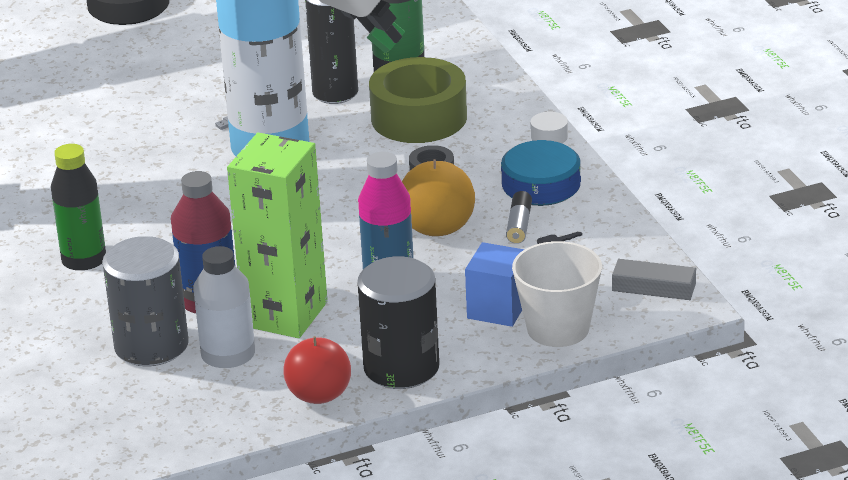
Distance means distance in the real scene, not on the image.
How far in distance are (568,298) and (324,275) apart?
0.262 metres

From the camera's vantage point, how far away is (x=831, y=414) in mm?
3436

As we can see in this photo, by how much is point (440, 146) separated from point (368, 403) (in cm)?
44.1

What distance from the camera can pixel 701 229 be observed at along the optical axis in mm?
3820

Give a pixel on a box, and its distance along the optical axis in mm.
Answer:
(279, 232), 2496 mm

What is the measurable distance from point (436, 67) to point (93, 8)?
0.475m

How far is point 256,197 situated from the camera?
248.3 centimetres

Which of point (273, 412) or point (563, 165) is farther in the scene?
point (563, 165)

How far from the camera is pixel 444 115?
2.852 metres

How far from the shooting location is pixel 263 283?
8.332 feet

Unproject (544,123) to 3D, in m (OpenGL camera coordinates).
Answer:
(0.133, 0.129, -2.846)

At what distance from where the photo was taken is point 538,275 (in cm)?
255.7

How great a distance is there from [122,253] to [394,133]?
46.3cm

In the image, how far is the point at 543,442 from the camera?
3.413 metres

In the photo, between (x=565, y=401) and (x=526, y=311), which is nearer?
(x=526, y=311)

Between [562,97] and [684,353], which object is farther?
[562,97]

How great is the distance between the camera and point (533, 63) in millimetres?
4252

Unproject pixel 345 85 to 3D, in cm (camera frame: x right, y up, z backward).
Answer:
(-8.9, 17.5, -292.7)

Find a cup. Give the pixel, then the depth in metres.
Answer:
(557, 291), 2.479 metres
